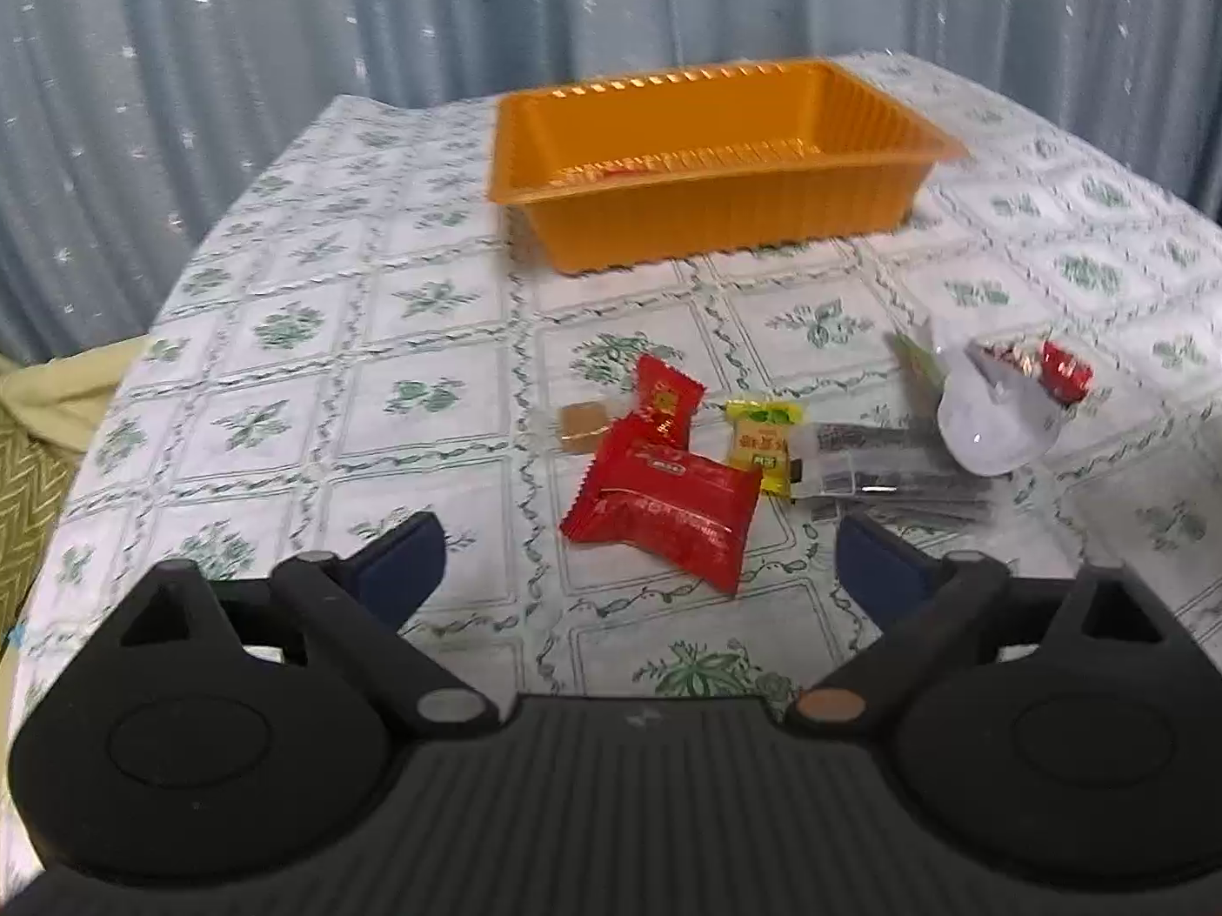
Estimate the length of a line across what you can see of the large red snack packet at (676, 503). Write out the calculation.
Physical span ≈ 5.9 cm
Endpoints: (587, 473), (747, 527)
Apparent span = √((747 - 587)² + (527 - 473)²) = 169 px
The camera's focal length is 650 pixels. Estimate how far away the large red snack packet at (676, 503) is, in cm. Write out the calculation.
Distance = focal length · physical span / apparent span = 650 · 5.9 / 169 = 22.7 cm
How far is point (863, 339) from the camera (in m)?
0.313
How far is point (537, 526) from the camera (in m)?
0.241
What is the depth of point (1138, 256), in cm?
35.1
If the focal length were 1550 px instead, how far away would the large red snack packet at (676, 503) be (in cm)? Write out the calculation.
Distance = focal length · physical span / apparent span = 1550 · 5.9 / 169 = 54.1 cm
